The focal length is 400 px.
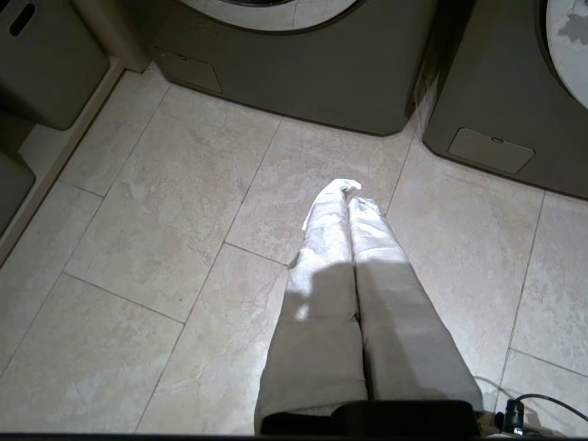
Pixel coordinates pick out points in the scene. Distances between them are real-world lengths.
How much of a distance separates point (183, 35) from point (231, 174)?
337mm

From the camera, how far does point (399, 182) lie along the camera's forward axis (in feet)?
3.286

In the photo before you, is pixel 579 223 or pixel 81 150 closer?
pixel 579 223

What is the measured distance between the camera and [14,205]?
103.3 centimetres

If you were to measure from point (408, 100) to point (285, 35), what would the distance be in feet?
1.036

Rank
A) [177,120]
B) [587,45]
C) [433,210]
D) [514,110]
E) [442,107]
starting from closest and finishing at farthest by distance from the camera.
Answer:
[587,45] → [514,110] → [442,107] → [433,210] → [177,120]

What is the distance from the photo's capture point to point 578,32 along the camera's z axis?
561mm

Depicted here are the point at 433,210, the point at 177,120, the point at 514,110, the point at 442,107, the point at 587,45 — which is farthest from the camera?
the point at 177,120

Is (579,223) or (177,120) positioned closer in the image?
(579,223)

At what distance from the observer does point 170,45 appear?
975mm

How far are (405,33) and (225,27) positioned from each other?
14.42 inches

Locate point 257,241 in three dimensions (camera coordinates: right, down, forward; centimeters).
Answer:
(-8.9, 5.2, 98.7)

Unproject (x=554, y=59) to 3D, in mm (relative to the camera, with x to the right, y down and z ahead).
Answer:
(404, -249, 614)

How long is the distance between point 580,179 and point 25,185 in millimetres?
1321

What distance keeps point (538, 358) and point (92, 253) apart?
41.54 inches

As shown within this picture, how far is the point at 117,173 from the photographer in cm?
109.1

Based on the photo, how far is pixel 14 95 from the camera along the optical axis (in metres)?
0.943

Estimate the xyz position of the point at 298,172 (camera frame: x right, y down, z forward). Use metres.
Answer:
(0.012, -0.121, 1.038)

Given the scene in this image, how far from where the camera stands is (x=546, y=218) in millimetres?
932

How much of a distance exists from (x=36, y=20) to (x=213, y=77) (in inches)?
15.16

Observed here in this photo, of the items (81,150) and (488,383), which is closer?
(488,383)

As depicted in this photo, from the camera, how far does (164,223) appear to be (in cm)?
102.8

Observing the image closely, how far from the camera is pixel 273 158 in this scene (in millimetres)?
1059
